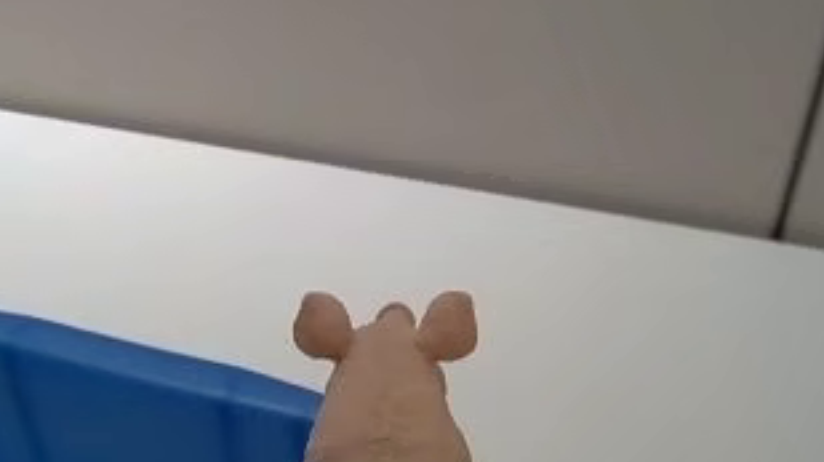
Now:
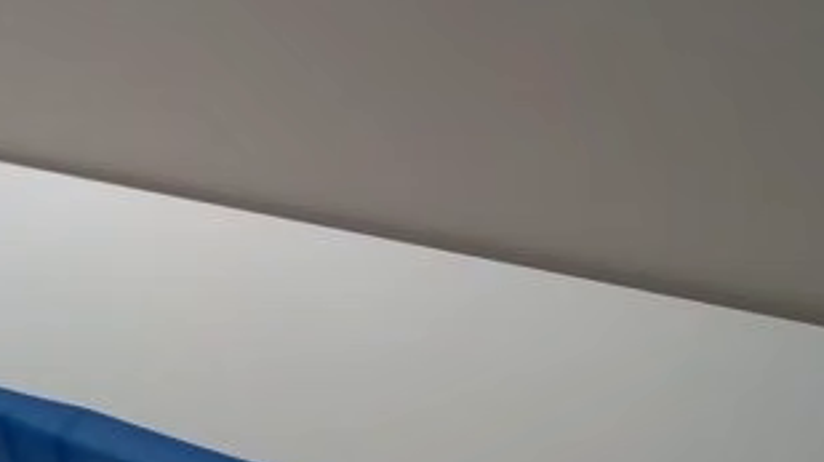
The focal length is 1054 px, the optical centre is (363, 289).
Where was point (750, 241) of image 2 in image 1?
[651, 152]
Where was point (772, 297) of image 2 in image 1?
[670, 206]
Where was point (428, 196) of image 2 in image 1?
[340, 114]
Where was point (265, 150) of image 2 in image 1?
[174, 71]
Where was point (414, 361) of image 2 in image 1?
[338, 273]
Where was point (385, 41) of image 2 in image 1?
out of view
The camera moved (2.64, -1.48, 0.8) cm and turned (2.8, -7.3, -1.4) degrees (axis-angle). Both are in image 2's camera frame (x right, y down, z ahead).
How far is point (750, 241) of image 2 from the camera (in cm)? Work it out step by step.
Match in image 1: (651, 152)
Lens distortion: small
With the camera's turn undone = (651, 152) rotated by (-2.8, 7.3, 1.4) degrees = (802, 208)
Parallax in x = 802 - 750 = 52 px
Pixels from centre = 802 - 363 = 439 px
Depth = (focal length * move right - pixels from centre * move ahead) / parallax = (1054 * 2.64 - 439 * 0.8) / 52 = (2782.56 - 351.2) / 52 = 2431.36 / 52 = 46.8 cm
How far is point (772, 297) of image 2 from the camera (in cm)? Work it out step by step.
Match in image 1: (670, 206)
Lens distortion: small
With the camera's turn undone = (670, 206) rotated by (-2.8, 7.3, 1.4) degrees = (823, 265)
Parallax in x = 823 - 772 = 51 px
Pixels from centre = 823 - 363 = 460 px
Depth = (focal length * move right - pixels from centre * move ahead) / parallax = (1054 * 2.64 - 460 * 0.8) / 51 = (2782.56 - 368) / 51 = 2414.56 / 51 = 47.3 cm
